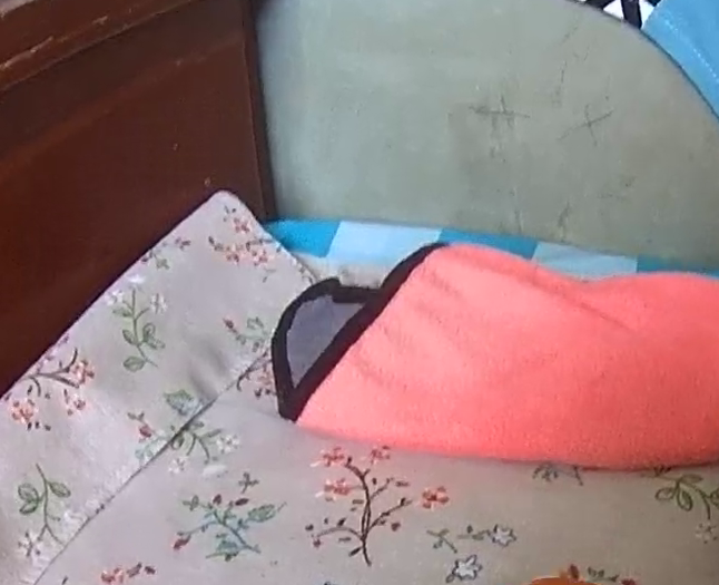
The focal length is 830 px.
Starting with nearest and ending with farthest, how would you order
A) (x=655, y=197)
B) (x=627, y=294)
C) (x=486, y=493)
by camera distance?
1. (x=486, y=493)
2. (x=627, y=294)
3. (x=655, y=197)

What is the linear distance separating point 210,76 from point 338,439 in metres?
0.220

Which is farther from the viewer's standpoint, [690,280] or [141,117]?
[141,117]

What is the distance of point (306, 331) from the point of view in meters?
0.386

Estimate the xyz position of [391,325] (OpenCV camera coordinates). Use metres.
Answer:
(0.012, 0.013, 0.327)

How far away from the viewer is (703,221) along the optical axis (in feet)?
1.368

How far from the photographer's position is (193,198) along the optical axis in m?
0.444

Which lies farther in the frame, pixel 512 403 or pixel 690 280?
pixel 690 280

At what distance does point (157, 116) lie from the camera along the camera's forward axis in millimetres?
404

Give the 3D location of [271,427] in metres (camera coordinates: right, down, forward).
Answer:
(-0.037, 0.054, 0.340)

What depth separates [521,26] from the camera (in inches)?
16.21

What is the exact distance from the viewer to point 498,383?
0.310 metres

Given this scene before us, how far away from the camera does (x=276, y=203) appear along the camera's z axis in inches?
21.28

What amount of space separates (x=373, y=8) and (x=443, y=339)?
0.215 meters

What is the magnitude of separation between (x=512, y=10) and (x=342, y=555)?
0.930ft

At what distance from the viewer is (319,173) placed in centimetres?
51.4

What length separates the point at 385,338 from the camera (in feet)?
1.056

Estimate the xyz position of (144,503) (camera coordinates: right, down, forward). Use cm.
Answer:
(-8.7, 7.8, 31.1)

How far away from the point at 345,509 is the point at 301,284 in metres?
0.166

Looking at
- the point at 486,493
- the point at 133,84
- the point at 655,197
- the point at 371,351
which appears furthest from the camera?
the point at 655,197

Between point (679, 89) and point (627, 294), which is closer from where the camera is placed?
point (627, 294)

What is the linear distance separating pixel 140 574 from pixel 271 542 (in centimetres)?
4.9

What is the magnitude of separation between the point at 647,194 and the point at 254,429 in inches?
9.43
